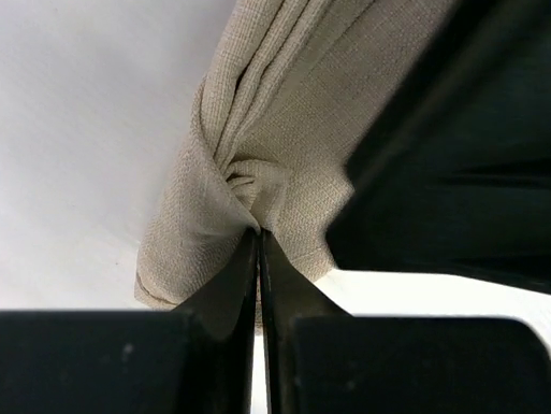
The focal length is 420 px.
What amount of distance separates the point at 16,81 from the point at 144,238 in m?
0.068

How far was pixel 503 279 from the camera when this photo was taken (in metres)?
0.091

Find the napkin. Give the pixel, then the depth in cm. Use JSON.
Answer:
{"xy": [276, 93], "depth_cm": 12.5}

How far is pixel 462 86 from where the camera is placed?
0.234 feet

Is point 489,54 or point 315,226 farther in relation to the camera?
point 315,226

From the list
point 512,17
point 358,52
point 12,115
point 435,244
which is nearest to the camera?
point 512,17

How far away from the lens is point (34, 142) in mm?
147

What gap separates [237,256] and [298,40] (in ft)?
0.206

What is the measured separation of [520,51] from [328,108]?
0.068 m

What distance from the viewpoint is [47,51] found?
130 millimetres

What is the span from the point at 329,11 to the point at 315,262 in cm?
8.5

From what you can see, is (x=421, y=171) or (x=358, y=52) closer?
(x=421, y=171)

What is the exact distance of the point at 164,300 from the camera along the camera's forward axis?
0.154 m

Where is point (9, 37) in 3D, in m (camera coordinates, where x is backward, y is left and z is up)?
(-0.128, 0.084, 0.054)

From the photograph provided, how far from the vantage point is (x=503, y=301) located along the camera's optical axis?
6.93 inches

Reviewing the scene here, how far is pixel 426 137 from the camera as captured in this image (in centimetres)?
7.8

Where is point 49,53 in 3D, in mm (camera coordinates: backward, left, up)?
(-131, 72, 49)

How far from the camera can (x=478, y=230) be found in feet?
0.288
